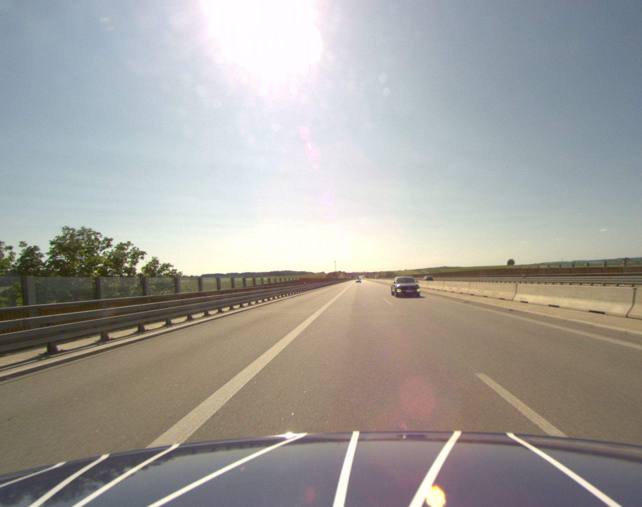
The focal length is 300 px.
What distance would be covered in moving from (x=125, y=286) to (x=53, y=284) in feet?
9.77

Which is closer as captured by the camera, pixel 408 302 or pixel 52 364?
pixel 52 364

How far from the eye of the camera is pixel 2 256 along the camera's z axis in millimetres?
13814

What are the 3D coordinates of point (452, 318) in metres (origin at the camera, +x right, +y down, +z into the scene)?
(4.94, 2.42, 10.47)

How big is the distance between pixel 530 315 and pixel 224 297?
1349 centimetres

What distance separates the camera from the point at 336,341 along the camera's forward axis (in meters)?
7.70

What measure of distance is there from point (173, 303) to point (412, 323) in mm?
9949

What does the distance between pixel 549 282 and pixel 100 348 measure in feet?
131

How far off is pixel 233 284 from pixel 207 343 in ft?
38.5

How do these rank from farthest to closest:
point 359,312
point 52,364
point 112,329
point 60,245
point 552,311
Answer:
point 60,245, point 359,312, point 552,311, point 112,329, point 52,364

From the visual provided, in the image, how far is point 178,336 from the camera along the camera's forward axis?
974 cm

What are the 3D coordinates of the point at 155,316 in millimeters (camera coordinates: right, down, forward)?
(-5121, 2027, 10055)

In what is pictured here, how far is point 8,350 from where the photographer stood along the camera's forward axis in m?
6.16

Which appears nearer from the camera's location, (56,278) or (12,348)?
(12,348)

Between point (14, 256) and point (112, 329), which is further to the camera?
point (14, 256)

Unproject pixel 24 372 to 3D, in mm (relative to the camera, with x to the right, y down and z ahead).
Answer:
(-5514, 2282, 6212)

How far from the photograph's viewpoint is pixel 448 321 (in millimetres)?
10015

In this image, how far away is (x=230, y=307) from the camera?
1630 centimetres

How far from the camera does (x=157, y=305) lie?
40.7 feet

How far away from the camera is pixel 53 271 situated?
1687cm

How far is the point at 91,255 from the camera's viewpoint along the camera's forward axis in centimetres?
1937

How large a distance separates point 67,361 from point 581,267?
37.1 meters

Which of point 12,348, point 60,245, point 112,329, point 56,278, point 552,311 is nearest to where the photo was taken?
point 12,348
